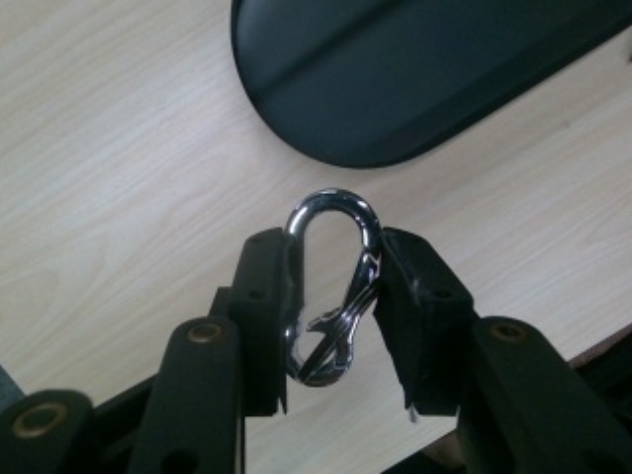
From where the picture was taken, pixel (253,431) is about 302 mm away.
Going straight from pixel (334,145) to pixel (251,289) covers 207 mm.
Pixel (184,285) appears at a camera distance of 280 mm.
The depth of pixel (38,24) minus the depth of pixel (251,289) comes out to 166 mm.
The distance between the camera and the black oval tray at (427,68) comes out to 269 mm.
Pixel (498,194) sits 289 mm from the camera.
